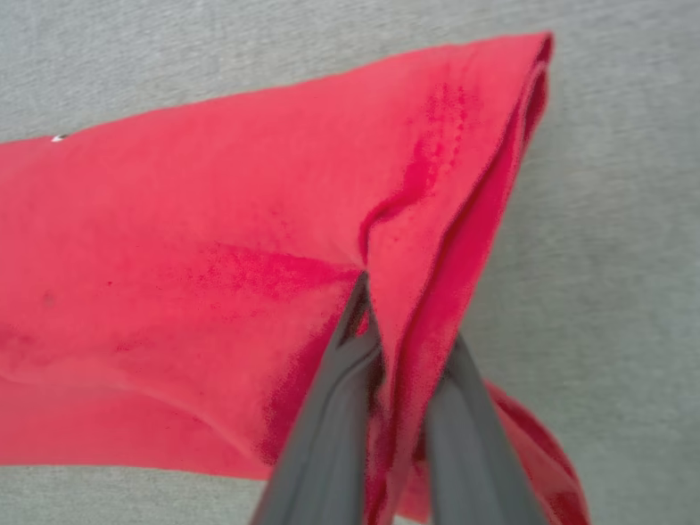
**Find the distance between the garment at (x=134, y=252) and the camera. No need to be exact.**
approximately 170 millimetres

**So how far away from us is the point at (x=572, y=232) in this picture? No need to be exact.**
approximately 135 millimetres

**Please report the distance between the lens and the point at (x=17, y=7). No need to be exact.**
approximately 220 millimetres

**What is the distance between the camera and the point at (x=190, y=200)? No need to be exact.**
approximately 152 millimetres

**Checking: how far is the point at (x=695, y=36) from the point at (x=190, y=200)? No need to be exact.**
approximately 174 millimetres

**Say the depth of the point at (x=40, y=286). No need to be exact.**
approximately 190 millimetres

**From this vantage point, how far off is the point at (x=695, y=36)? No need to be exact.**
approximately 125 millimetres

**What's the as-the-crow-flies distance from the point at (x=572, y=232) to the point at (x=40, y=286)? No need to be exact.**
approximately 209 millimetres

